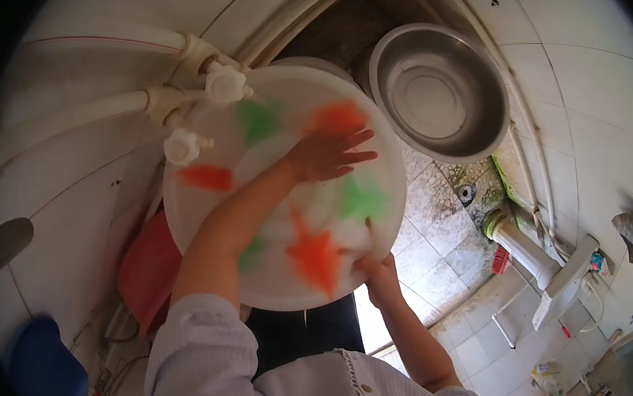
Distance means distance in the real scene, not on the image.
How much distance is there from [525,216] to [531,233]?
22.3 cm

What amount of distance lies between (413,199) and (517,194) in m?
0.742

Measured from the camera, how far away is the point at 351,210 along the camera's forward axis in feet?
1.466

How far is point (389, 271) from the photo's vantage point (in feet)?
1.116

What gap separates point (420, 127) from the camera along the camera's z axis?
59.9 centimetres

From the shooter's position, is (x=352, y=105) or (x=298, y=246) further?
(x=298, y=246)

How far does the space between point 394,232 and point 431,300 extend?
5.457 feet

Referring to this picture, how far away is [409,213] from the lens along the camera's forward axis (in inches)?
47.57

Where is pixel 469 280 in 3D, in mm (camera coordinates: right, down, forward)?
(1251, 651, 1533)

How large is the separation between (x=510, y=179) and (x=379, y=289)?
1301 millimetres

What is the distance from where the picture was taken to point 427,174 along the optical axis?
111.1 cm

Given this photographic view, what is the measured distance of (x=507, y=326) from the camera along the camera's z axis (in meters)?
1.132

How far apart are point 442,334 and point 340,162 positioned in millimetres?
2044

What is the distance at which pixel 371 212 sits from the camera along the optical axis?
40.5 centimetres

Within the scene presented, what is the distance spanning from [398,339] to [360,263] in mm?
153

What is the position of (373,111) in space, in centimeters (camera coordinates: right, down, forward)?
(8.8, -13.8, 34.6)

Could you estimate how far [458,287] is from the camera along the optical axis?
1.583 meters

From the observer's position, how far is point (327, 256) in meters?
0.427

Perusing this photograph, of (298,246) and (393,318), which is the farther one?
(298,246)

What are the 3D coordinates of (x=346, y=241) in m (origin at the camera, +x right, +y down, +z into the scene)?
(0.055, 0.080, 0.423)
